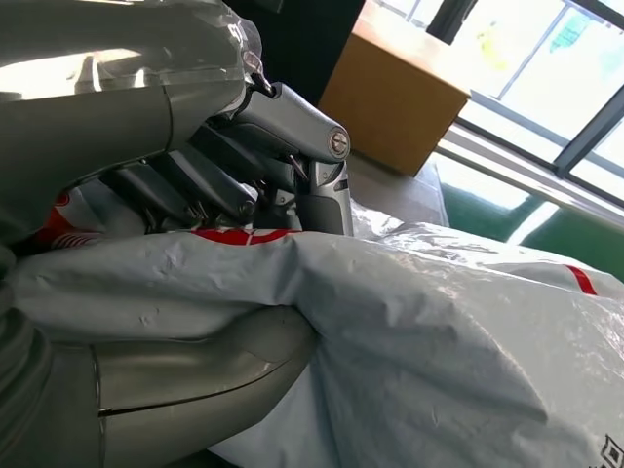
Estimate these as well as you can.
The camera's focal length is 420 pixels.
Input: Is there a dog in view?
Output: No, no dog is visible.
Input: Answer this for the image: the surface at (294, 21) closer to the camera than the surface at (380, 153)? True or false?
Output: True.
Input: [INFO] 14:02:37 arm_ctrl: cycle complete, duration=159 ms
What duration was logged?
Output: The logged duration was 159 ms.
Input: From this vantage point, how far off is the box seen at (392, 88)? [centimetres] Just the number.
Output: 34.7
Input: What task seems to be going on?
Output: A robotic hand is grasping a plastic mailing bag, apparently to handle a package.
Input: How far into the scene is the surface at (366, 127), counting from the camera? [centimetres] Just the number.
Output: 37.0
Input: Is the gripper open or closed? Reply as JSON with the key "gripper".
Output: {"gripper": "closed"}
